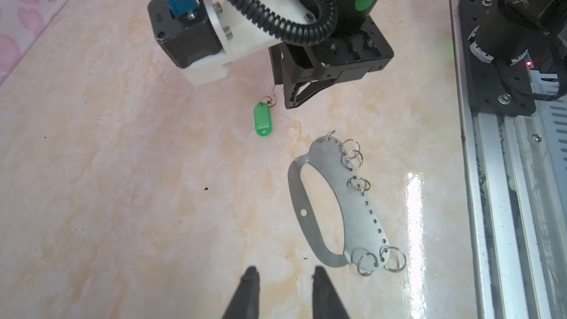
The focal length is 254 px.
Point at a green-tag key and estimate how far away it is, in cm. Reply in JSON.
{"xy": [263, 119], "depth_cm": 34.4}
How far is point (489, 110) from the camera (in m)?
0.32
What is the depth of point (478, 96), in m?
0.33
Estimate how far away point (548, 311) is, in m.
0.24
